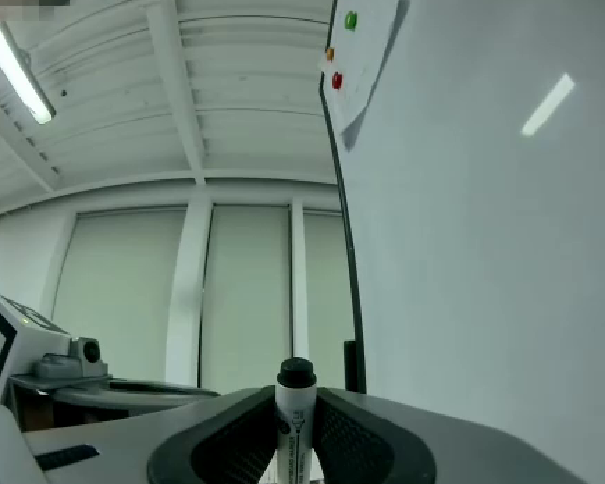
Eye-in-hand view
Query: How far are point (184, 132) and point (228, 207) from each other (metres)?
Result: 0.85 m
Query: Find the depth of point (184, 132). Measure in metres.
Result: 1.50 m
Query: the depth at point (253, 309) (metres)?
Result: 1.77 m
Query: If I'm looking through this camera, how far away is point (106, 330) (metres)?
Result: 1.42 m
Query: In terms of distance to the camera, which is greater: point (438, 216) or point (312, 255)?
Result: point (312, 255)
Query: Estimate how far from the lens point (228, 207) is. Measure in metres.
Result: 2.14 m
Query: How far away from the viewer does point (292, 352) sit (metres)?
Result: 1.67 m
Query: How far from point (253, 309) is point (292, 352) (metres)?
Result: 0.52 m
